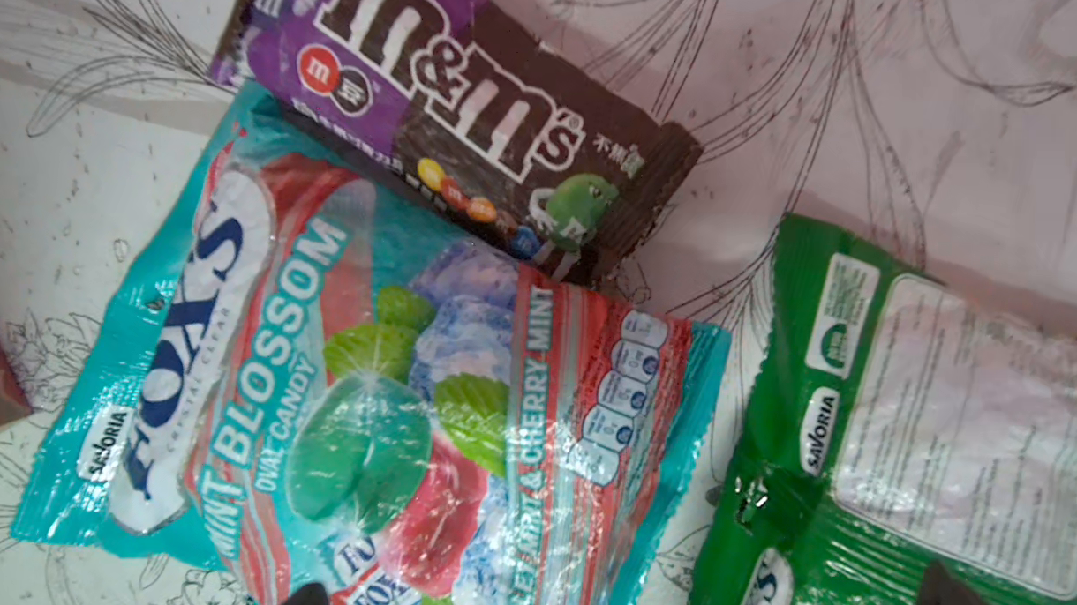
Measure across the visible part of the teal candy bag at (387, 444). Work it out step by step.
True size ~ 16.4 cm
Edges: (113, 300), (641, 579)
Size in pixels = sqrt((641 - 113)**2 + (579 - 300)**2) = 597 px
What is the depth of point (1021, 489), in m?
0.141
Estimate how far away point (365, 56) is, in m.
0.152
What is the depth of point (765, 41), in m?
0.165
